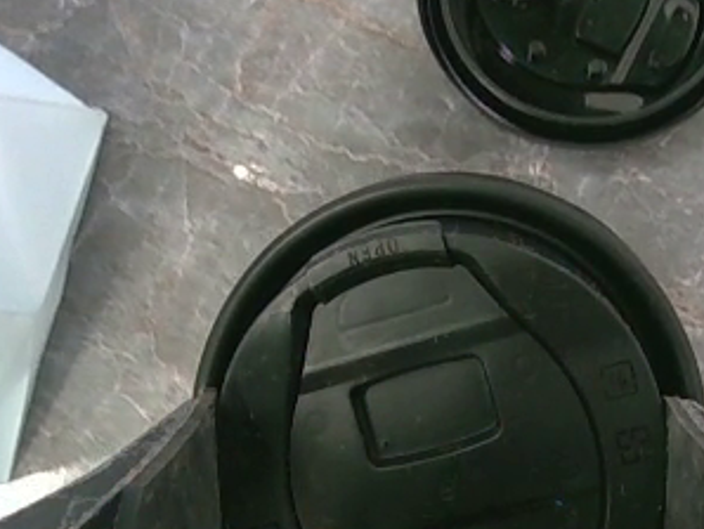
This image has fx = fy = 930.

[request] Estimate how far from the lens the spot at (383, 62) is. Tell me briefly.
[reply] Depth: 265 millimetres.
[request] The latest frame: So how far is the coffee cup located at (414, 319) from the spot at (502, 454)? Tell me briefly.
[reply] About 25 millimetres, straight-line.
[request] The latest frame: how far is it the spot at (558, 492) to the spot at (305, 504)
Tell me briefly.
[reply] Straight line: 40 millimetres.
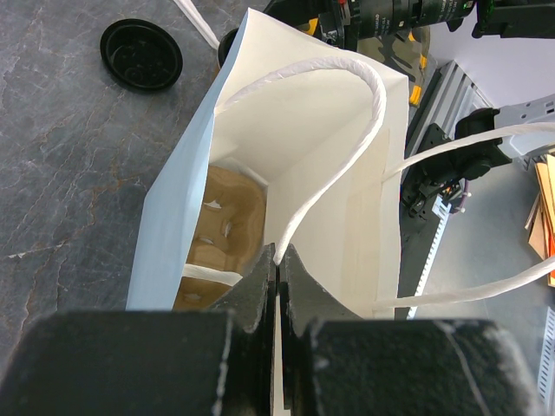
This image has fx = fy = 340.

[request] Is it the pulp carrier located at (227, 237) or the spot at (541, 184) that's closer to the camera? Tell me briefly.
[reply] the pulp carrier located at (227, 237)
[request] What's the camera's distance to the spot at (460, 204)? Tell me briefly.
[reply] Close to 643 millimetres.
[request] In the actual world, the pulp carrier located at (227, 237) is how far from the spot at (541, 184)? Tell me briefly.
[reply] Just about 752 millimetres.
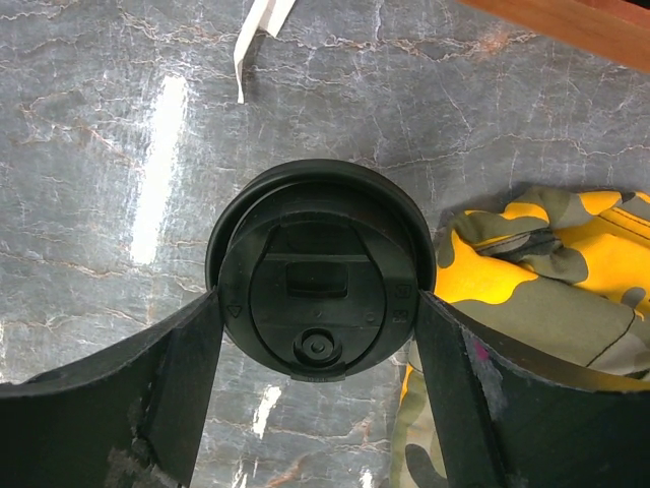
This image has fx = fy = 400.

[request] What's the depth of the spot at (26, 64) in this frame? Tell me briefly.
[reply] Looks like 216 millimetres.
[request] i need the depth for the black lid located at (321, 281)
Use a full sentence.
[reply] The camera is 135 millimetres from the black lid located at (321, 281).
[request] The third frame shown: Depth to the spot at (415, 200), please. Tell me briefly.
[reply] Approximately 236 millimetres.
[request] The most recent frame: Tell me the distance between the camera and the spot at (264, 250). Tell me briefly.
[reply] 130 millimetres.
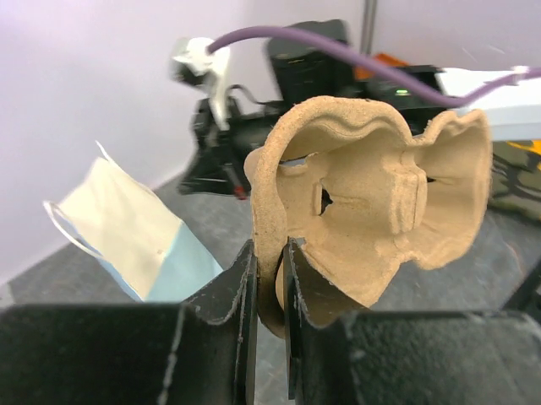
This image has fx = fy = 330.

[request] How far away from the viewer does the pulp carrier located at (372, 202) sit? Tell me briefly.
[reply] 181 millimetres or so.
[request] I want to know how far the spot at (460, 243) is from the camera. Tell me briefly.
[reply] The spot at (460, 243) sits about 234 millimetres away.
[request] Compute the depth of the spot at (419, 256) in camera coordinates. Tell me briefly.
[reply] Depth: 206 millimetres.
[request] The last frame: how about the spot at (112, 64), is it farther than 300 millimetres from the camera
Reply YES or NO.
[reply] YES.
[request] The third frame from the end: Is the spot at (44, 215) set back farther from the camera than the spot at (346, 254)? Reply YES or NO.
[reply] YES.
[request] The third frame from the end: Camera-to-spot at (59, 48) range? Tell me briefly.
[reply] 373 millimetres.
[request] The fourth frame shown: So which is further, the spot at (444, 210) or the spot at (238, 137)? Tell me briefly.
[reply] That would be the spot at (238, 137).
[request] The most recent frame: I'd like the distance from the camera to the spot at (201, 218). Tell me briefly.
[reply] Around 762 millimetres.
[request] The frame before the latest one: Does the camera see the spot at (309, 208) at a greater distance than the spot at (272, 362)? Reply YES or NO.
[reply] NO.
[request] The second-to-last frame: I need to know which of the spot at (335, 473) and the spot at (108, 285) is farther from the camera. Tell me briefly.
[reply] Farther: the spot at (335, 473)
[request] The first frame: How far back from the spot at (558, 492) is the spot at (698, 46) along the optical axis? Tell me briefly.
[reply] Estimated 100 millimetres.
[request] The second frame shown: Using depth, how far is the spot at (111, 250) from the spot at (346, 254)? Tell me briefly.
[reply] roughly 256 millimetres
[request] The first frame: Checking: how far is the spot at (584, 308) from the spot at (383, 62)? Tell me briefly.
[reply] My estimate is 141 millimetres.
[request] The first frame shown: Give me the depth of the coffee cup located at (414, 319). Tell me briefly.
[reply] About 146 millimetres from the camera.
